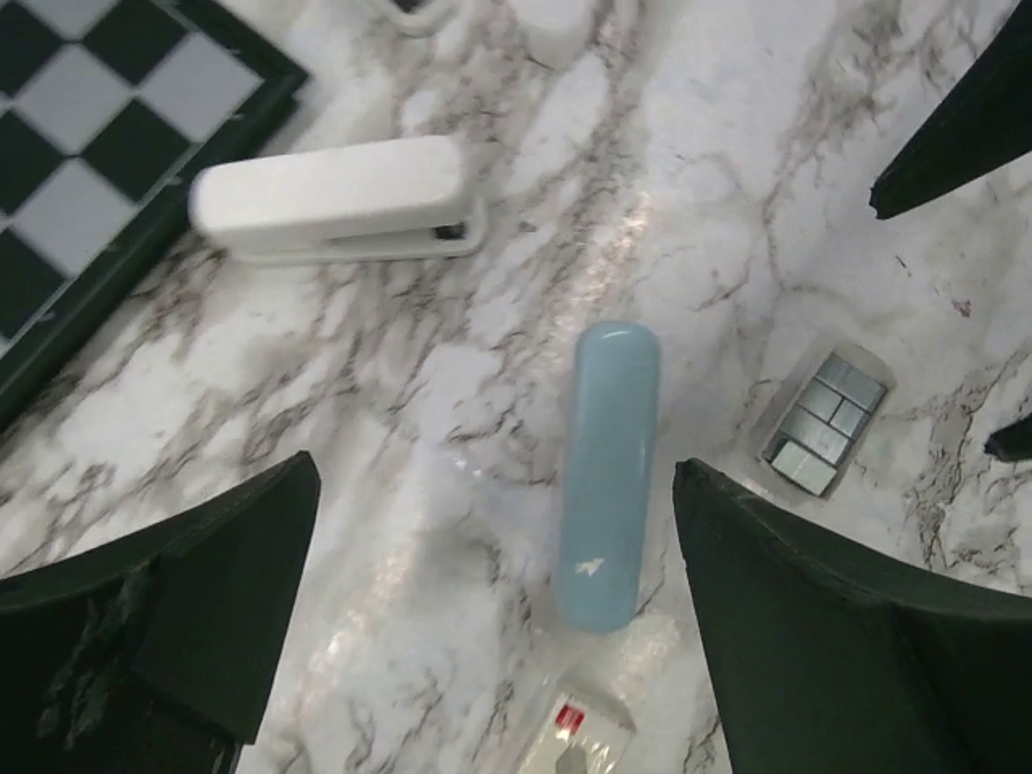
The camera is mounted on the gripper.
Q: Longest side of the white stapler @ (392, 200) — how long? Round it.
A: About 0.11 m, I think.
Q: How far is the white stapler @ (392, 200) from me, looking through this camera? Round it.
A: Close to 0.22 m.
